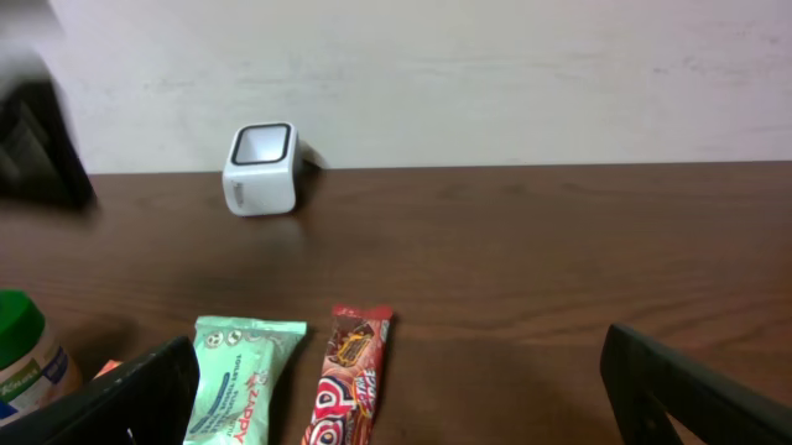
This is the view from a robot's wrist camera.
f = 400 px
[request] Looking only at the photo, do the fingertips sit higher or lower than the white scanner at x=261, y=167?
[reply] Lower
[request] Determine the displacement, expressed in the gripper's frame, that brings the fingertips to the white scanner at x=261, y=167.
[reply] 15.9 cm to the left; 6.9 cm down; 38.9 cm forward
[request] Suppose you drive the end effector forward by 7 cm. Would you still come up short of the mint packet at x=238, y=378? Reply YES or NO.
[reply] YES
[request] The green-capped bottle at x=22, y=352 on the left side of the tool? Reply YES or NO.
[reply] YES
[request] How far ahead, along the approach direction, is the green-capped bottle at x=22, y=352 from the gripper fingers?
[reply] 11.8 cm
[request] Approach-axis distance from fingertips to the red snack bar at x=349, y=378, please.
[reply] 12.6 cm
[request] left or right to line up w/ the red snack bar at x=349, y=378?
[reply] Left
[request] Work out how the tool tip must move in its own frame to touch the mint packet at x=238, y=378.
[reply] 10.2 cm to the left; 13.3 cm down; 12.4 cm forward
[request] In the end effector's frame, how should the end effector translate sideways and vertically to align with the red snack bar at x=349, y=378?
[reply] 2.9 cm to the left; 13.5 cm down
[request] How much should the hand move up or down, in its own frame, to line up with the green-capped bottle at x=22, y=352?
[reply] 10.7 cm down
